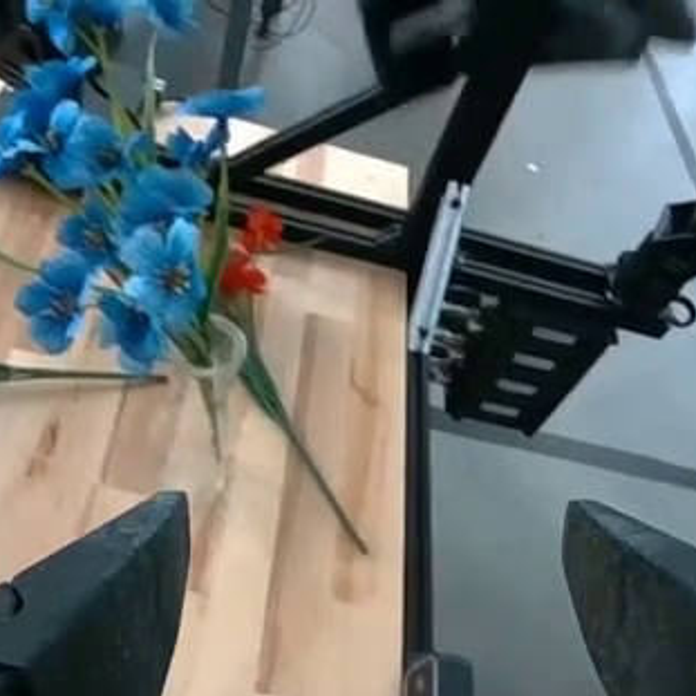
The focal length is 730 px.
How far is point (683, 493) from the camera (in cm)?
185.8
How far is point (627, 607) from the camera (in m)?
0.092
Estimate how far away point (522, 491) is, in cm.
172.0
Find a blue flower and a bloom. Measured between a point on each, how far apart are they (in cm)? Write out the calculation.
Blue flower: pixel (166, 289), depth ≈ 24.5 cm
Bloom: pixel (130, 334), depth ≈ 25.6 cm
Difference in the image plane ≈ 2.1 cm
Depth difference = 25.6 - 24.5 = 1.1 cm
Distance = √(difference in the image plane² + depth difference²) = √(2.1² + 1.1²) = 2.4 cm
